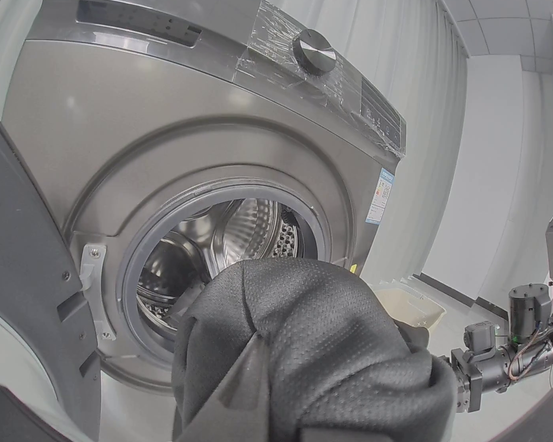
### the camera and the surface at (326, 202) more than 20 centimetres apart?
yes

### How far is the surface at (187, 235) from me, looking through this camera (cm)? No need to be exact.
It's about 50 centimetres away.

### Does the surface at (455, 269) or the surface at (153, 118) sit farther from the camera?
My answer is the surface at (455, 269).

